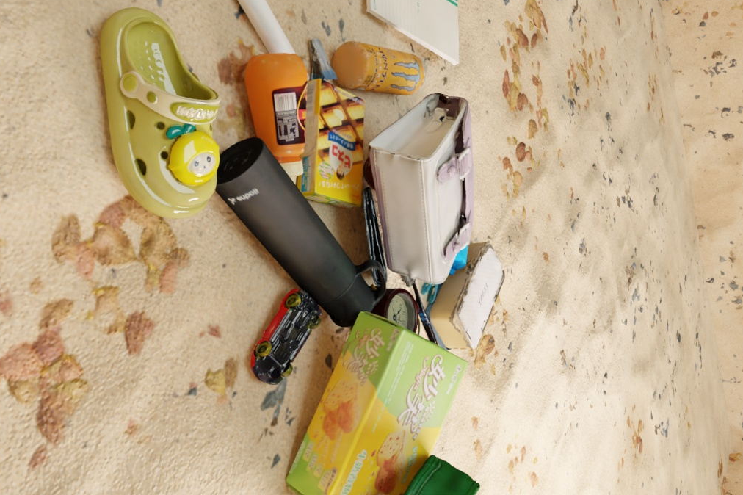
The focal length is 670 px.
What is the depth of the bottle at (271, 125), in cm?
72.4
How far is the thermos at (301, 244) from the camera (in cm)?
72.7
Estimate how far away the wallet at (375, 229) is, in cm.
84.3
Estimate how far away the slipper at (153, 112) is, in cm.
59.2
